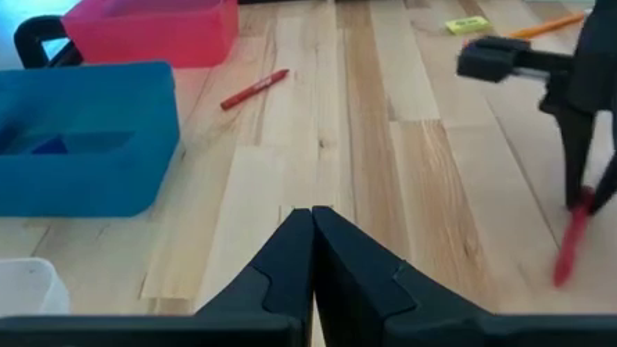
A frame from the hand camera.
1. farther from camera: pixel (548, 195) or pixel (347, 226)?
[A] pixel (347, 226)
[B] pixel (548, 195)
[B]
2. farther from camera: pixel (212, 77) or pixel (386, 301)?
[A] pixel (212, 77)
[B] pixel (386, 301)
[A]
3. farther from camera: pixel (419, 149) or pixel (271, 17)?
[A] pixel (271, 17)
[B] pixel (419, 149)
[A]
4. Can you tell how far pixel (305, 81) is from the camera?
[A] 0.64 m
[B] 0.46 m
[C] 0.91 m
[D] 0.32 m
[B]
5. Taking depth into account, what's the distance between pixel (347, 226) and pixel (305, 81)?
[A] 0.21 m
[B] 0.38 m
[B]
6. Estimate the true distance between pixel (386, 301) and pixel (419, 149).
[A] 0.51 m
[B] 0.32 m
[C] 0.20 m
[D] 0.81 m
[B]
